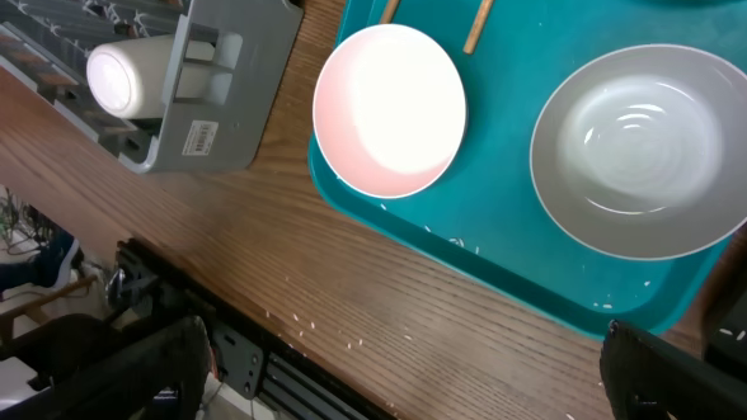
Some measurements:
How distant is the pink bowl located at <388, 97> from the gripper fingertips? Give it in centimeters.
Answer: 24.2 centimetres
Is the teal tray located at <568, 14> positioned to the left or right of the gripper in this frame?
Answer: Right
If the hand keeps moving straight where it points, how far until the fingertips are level with the teal tray located at <568, 14>? Give it in centimeters.
Answer: 22.5 centimetres
Need the vertical delta between the gripper's pointing axis and the teal tray located at <568, 14> in end-effector coordinates. Give it in centimeters.
Answer: 6.4 centimetres up
